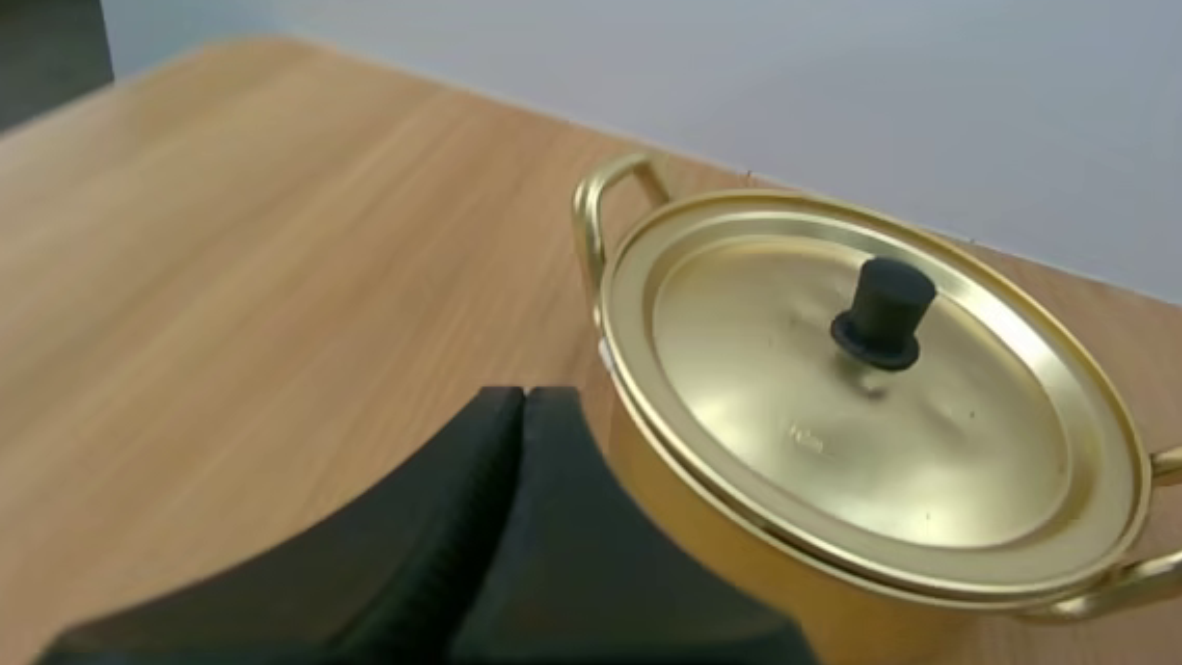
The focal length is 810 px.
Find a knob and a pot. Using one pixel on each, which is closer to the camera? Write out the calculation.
Knob: at (885, 312), depth ≈ 23.5 cm
Pot: at (811, 595), depth ≈ 20.5 cm
Comparison: 20.5 < 23.5
Answer: pot
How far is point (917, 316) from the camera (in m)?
0.236
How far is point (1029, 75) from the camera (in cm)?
42.7
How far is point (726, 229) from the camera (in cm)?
29.3
